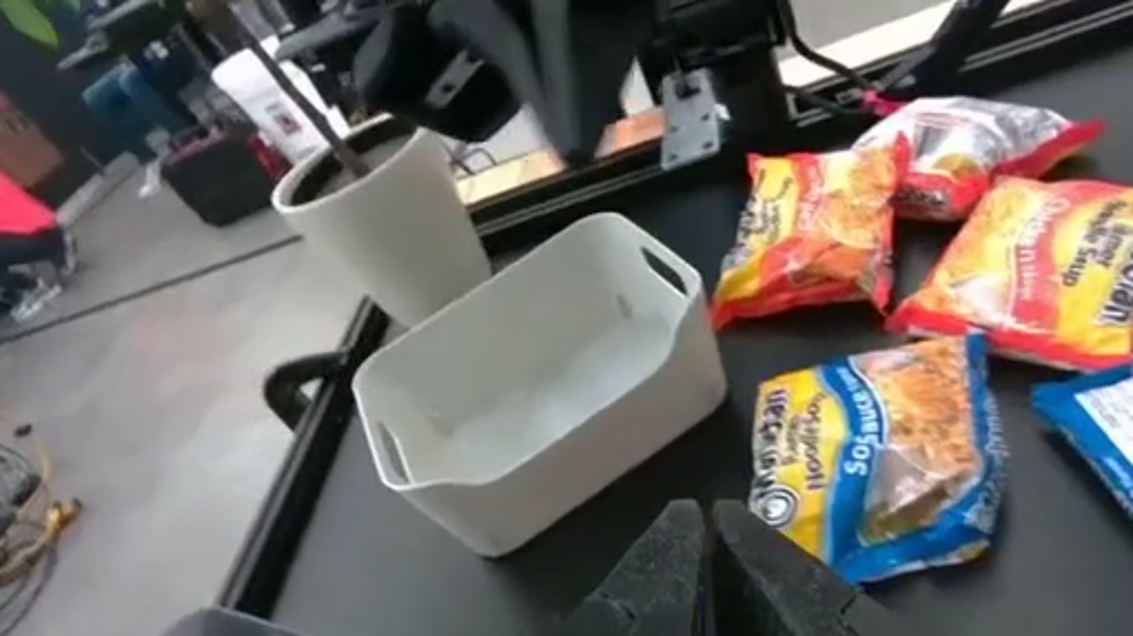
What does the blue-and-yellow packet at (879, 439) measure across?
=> I'd say 11.1 cm.
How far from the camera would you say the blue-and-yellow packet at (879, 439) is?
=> The camera is 31.8 cm from the blue-and-yellow packet at (879, 439).
